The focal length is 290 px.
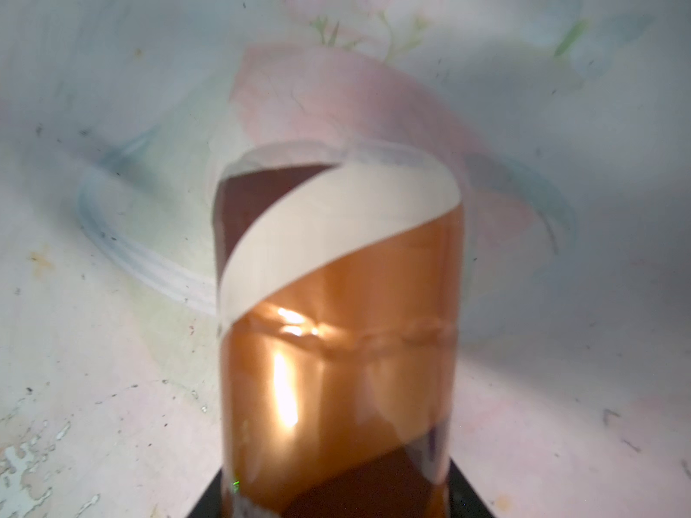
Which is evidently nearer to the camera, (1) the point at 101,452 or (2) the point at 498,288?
(2) the point at 498,288

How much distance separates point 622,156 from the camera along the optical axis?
0.416 ft

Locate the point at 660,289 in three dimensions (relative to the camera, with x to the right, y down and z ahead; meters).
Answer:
(0.125, 0.011, 0.121)

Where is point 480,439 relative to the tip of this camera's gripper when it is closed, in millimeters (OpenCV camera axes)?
(65, 21, 38)

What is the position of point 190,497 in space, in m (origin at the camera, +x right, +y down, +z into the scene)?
(-0.089, 0.128, 0.158)

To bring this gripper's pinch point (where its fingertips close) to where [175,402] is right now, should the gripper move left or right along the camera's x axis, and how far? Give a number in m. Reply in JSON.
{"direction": "left", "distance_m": 0.095}

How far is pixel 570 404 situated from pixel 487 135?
11.4 cm

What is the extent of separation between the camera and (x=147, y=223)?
0.570 feet

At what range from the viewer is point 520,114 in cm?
13.5

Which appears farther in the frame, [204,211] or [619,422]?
[204,211]

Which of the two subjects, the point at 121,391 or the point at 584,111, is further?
the point at 121,391

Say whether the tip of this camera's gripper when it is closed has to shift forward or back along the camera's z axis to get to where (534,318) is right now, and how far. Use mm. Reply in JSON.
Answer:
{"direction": "forward", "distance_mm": 37}

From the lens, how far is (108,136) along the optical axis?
183 mm

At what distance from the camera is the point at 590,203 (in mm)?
128

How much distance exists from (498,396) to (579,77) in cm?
13.3

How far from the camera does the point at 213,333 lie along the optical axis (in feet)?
0.526

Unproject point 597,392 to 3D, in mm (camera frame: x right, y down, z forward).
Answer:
(104, 51, 123)

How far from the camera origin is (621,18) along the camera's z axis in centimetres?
13.0

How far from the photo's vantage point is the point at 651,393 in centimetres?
11.9

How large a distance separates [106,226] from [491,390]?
0.235 m

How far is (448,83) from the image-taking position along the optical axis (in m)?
0.142

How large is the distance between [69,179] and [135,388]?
137 millimetres

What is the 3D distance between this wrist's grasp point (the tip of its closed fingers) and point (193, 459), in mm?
118

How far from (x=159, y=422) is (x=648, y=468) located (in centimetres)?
23.6

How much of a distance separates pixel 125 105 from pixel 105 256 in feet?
0.295
